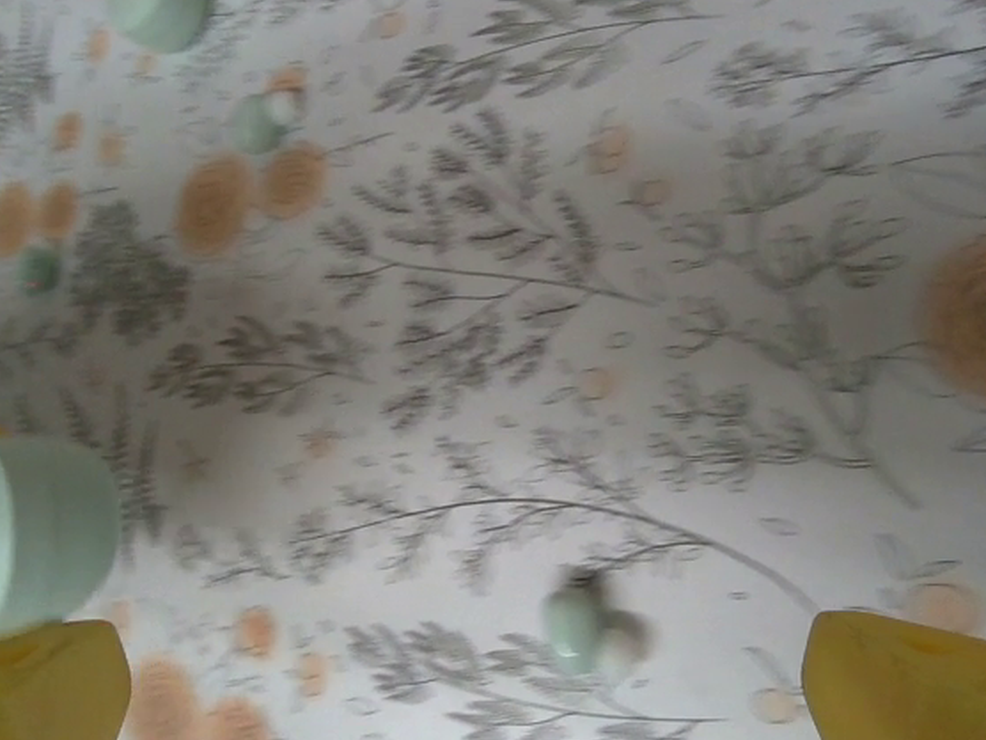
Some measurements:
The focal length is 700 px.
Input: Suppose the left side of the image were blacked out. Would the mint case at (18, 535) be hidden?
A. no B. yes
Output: B.
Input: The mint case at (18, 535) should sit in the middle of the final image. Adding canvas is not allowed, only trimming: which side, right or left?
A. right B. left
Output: A.
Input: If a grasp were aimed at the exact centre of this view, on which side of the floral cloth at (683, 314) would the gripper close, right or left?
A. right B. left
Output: B.
